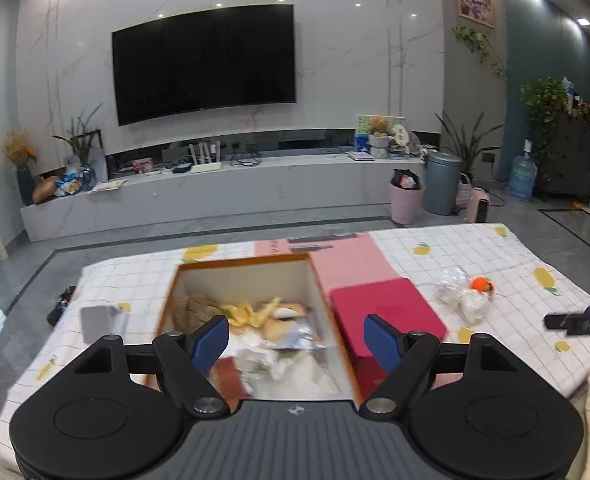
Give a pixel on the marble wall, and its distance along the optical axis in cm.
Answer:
(373,66), 170.4 cm

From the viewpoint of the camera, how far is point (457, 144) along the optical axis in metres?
2.000

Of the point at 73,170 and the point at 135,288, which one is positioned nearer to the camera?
the point at 135,288

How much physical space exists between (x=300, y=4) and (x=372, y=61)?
24.53 inches

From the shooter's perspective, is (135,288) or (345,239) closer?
(135,288)

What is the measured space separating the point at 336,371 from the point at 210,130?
5.960 feet

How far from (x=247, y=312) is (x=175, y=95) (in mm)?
1645

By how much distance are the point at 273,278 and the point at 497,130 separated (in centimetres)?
259.7

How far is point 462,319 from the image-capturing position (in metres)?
0.447

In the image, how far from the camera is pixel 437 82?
70.48 inches

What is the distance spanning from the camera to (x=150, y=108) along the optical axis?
1557mm

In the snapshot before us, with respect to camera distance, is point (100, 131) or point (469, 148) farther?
point (469, 148)

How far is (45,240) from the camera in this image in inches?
65.11

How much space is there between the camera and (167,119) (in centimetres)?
169.5

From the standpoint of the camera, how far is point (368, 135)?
189.1cm

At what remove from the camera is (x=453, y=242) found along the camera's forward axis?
0.681 m

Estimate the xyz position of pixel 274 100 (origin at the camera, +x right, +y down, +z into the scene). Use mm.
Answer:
(-126, -856, 1666)

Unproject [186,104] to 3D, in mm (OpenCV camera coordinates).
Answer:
(-669, -842, 1588)
